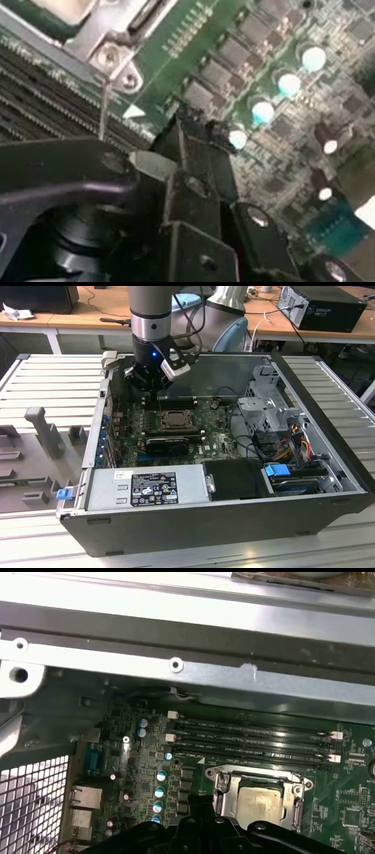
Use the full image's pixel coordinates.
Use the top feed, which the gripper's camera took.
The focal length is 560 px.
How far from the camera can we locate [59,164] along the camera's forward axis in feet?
0.328

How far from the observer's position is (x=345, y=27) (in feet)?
0.666

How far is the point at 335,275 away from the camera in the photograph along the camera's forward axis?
0.377 ft

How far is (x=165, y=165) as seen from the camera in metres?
0.131

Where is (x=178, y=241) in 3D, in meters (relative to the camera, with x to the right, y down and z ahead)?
(-0.002, 0.017, 0.093)

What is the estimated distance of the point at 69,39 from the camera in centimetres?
19.6

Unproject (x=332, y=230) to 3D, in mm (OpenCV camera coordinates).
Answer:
(61, 38, 239)

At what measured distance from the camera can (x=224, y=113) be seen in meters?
0.218

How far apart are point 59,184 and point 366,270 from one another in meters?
0.164

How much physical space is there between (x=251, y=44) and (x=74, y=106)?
70 millimetres

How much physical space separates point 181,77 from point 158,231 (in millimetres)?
115

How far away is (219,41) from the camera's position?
20.3cm

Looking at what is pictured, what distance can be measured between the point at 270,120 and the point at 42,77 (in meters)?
0.088

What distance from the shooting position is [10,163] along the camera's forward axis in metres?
0.093

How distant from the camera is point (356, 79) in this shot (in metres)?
0.213

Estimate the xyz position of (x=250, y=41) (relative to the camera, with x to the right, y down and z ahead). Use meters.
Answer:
(0.022, -0.035, 0.201)
